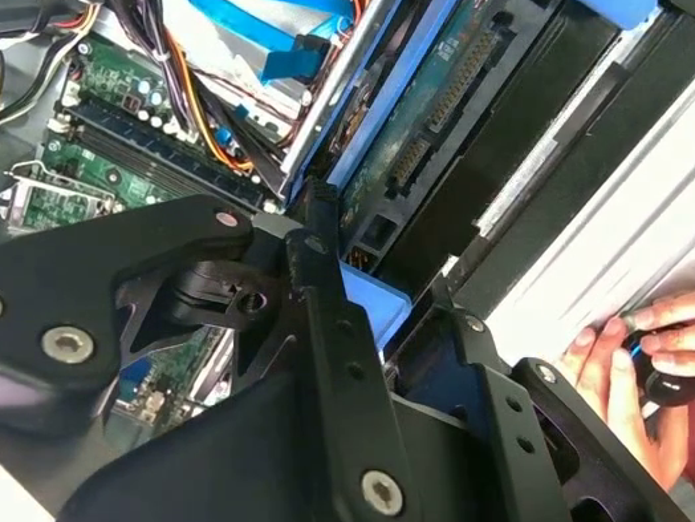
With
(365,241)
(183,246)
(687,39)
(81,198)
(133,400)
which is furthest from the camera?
(133,400)

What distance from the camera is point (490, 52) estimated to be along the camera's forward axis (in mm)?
116

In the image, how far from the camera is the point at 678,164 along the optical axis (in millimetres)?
368

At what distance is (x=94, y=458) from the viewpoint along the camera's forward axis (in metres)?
0.064

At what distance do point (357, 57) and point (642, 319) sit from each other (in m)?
0.325

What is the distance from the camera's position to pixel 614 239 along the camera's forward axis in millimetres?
396

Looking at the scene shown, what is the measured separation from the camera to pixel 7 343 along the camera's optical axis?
0.060 metres

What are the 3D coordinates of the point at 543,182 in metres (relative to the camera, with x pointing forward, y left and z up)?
(0.196, -0.072, 0.029)

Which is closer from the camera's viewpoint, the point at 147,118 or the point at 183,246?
the point at 183,246

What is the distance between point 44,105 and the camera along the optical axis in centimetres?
34.8

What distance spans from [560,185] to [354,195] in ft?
0.297

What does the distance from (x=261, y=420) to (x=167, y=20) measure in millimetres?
331

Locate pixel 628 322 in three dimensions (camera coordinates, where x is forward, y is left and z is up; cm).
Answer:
(41.8, -22.0, -4.8)

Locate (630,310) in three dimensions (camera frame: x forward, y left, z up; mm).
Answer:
(424, -225, -39)

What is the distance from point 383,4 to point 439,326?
0.127 m

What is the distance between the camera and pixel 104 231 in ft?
0.283

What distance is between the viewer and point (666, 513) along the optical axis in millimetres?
89

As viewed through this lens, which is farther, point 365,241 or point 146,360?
point 146,360

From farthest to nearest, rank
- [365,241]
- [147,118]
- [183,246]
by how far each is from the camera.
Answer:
1. [147,118]
2. [365,241]
3. [183,246]

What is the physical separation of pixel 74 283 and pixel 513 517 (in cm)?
6.8

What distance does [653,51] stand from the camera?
0.173m

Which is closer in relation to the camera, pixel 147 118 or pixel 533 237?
pixel 533 237

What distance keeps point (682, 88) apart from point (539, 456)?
152mm
